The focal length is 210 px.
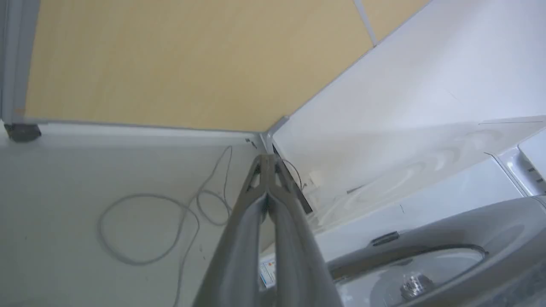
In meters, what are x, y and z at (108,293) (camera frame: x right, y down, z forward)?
(-0.371, 0.328, 0.452)

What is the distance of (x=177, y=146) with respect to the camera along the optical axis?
32.77 inches

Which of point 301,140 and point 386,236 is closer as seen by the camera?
point 386,236

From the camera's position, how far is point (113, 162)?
63.1cm

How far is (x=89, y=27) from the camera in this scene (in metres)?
0.348

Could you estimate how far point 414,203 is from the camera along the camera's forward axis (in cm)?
47.3

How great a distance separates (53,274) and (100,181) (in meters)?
0.244

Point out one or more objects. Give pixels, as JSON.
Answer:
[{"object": "washing machine door", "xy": [490, 221]}]

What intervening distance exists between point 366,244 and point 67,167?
0.809 meters

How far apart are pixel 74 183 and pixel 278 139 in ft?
3.017

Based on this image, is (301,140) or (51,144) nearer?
(51,144)

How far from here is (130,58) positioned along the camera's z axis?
1.415 ft

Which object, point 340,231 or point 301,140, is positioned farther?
point 301,140

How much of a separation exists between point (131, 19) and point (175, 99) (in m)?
0.255

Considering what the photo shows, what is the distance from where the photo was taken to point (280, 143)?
4.050 feet

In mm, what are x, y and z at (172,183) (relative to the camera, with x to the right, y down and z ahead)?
(-346, 122, 730)

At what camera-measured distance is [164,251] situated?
0.588 metres

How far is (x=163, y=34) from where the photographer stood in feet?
1.380
